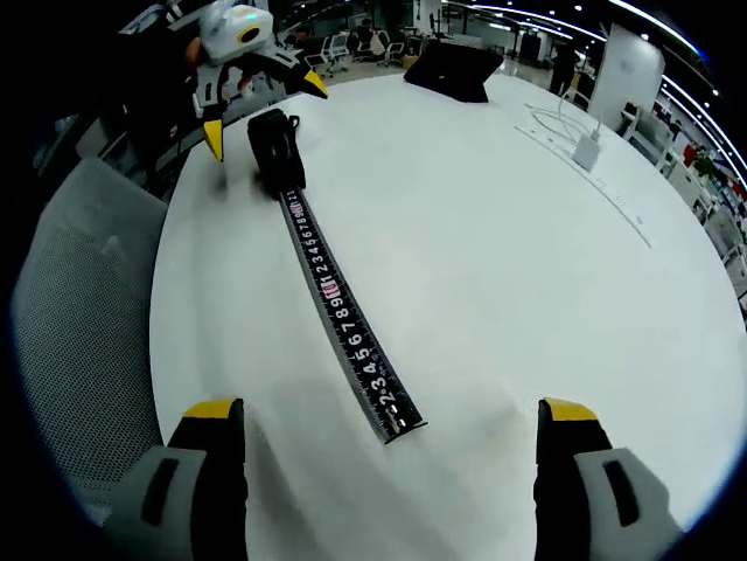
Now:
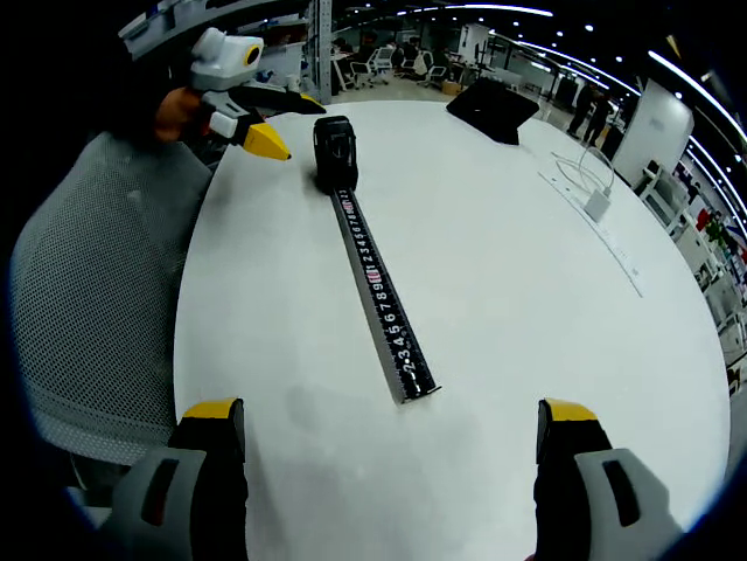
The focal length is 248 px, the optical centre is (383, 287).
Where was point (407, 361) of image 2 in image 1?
[384, 392]
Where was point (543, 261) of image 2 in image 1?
[538, 227]
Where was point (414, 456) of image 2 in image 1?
[411, 492]
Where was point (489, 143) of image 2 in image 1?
[454, 105]
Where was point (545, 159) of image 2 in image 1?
[519, 112]
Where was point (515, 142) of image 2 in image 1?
[483, 99]
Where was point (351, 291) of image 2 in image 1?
[311, 307]
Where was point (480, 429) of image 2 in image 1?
[485, 452]
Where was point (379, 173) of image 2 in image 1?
[333, 161]
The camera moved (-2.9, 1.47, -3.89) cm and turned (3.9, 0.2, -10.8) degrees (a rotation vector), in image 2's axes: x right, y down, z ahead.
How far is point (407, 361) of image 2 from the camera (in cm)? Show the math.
In image 1: (384, 392)
Lens distortion: small
With the camera's turn undone = (384, 392) rotated by (-3.9, -0.2, 10.8) degrees = (361, 411)
Shift in y = 411 - 361 = 50 px
Pixels from centre = 411 - 287 = 124 px
Depth = (focal length · move down - pixels from centre · move ahead) / shift = (248 · 1.47 - 124 · (-3.89)) / 50 = (364.56 - (-482.36)) / 50 = 846.92 / 50 = 16.9 cm
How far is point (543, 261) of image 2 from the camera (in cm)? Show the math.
In image 1: (538, 227)
Lens distortion: too large to triangulate
Estimated depth ≈ 24.3 cm
